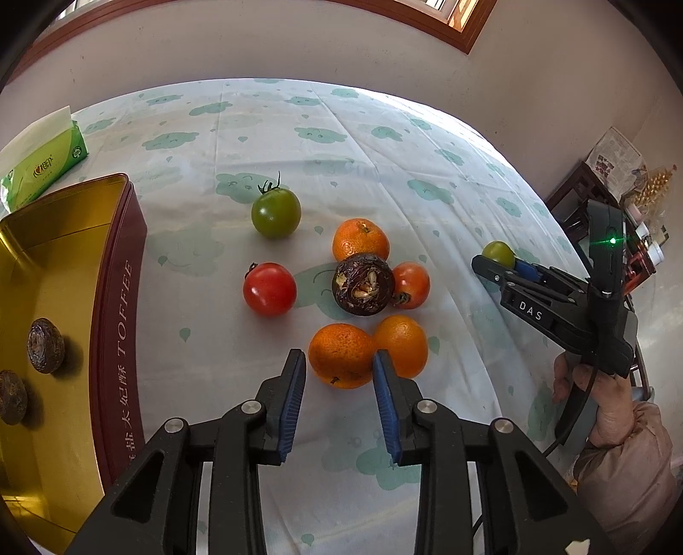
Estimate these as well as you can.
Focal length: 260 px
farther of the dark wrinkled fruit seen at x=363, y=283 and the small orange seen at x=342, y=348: The dark wrinkled fruit
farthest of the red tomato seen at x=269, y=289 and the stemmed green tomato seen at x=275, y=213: The stemmed green tomato
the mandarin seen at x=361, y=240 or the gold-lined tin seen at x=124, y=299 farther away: The mandarin
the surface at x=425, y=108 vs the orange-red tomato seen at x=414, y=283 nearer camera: The orange-red tomato seen at x=414, y=283
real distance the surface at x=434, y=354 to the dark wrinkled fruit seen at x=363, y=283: 3.0 inches
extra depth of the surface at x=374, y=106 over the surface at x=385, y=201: 6.6 inches
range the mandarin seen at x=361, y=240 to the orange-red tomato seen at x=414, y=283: 1.8 inches
